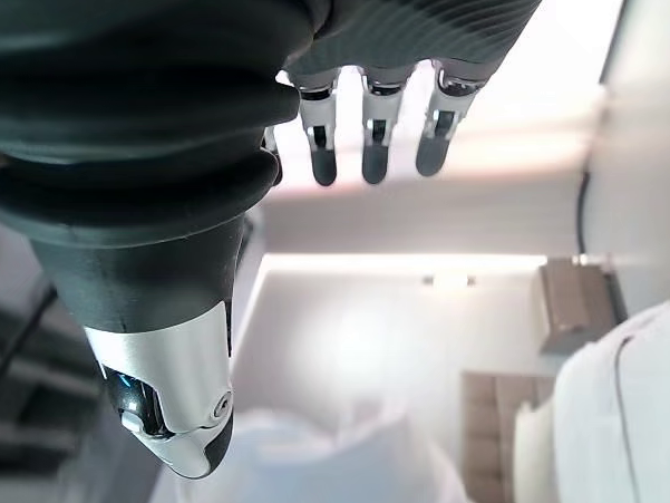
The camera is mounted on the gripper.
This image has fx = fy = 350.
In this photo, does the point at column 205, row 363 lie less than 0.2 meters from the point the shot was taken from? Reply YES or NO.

YES

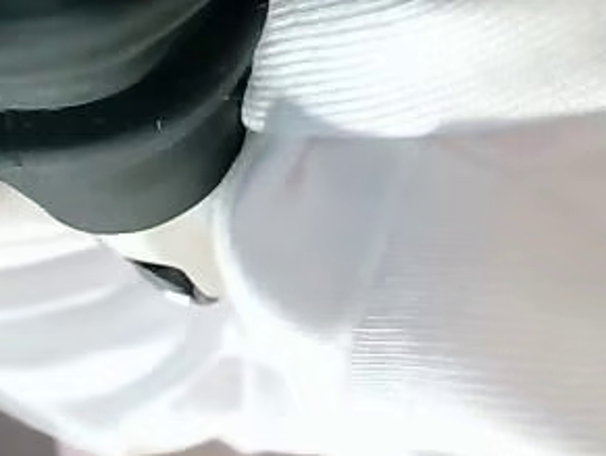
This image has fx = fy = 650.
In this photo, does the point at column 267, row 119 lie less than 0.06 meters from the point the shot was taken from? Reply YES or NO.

NO

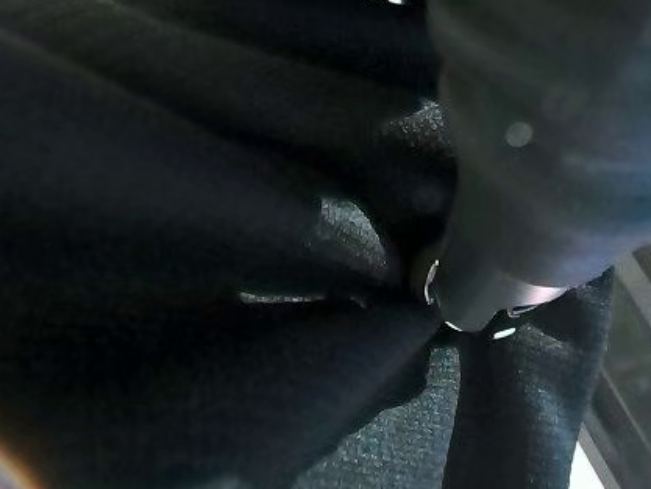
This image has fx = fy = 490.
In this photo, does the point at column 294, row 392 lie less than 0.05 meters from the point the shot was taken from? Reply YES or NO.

NO

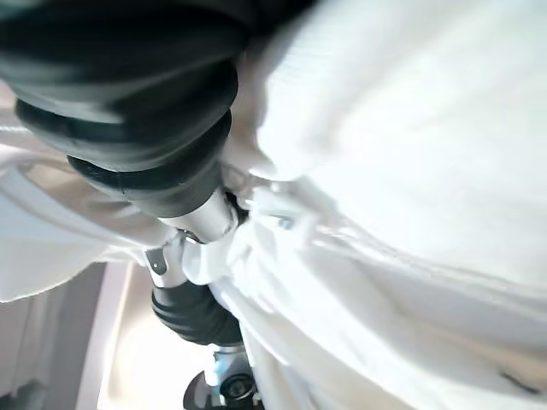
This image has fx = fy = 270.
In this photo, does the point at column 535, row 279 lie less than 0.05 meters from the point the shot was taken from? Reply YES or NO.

NO

